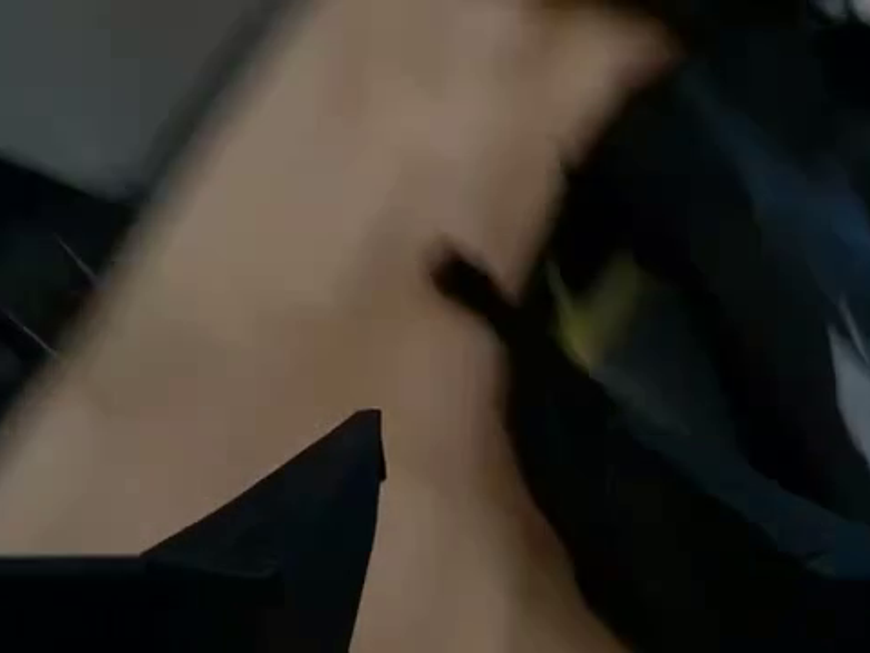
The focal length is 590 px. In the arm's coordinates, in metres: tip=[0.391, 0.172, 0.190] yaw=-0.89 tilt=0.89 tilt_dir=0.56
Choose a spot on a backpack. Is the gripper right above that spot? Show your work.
Backpack: at (756, 327)
Where the gripper would land: (397, 573)
Offset right in the picture ≈ 0.116 m
Offset up in the picture ≈ 0.069 m
Picture right, in the arm's axes = (cos(yaw), sin(yaw)) = (cos(-0.89), sin(-0.89)) = (0.629, -0.777)
Picture up, in the arm's axes = (-sin(yaw), cos(yaw)) = (0.777, 0.629)
Move = offset right × picture right + offset up × picture up = 0.116 × (0.629, -0.777) + 0.069 × (0.777, 0.629) = (0.127, -0.047) m
Goal = tip + move = (0.391, 0.172) + (0.127, -0.047) = (0.518, 0.125) m
Distance to move = √(0.127² + (-0.047)²) = 0.135 m
Lined up (within 0.02 m)? 0.135 ≥ 0.02, so no
